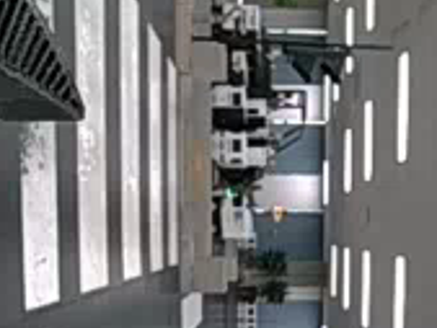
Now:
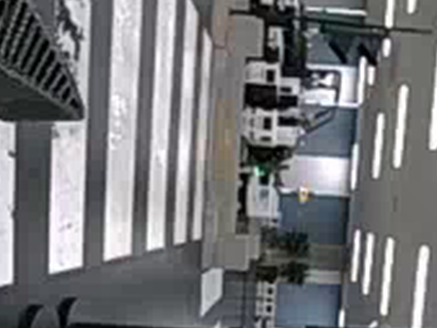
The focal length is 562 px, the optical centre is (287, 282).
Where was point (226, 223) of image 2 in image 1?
[202, 247]
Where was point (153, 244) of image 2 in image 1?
[130, 272]
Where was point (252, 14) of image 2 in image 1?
[214, 39]
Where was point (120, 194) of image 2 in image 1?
[93, 226]
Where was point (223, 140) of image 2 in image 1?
[194, 165]
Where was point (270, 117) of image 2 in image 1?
[239, 139]
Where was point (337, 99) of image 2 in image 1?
[304, 117]
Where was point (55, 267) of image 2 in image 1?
[32, 303]
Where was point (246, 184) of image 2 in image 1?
[220, 207]
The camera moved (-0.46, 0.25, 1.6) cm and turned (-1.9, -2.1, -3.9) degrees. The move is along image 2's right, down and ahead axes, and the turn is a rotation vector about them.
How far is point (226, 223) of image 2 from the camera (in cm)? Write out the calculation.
Match in image 1: (202, 247)
Lens distortion: small
Without the rotation = (202, 247) rotated by (1.9, 2.1, 3.9) degrees = (226, 223)
Disparity in x = 226 - 226 = 0 px, too small to triangulate
Estimated depth ~ 739.7 cm
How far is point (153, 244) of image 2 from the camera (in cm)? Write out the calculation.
Match in image 1: (130, 272)
Lens distortion: small
Without the rotation = (130, 272) rotated by (1.9, 2.1, 3.9) degrees = (153, 244)
Disparity in x = 153 - 153 = 0 px, too small to triangulate
Estimated depth ~ 446.8 cm
